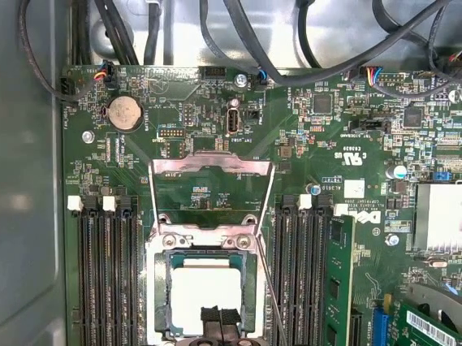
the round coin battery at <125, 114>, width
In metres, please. 0.020
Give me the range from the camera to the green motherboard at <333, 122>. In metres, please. 0.203
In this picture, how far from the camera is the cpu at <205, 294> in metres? 0.200
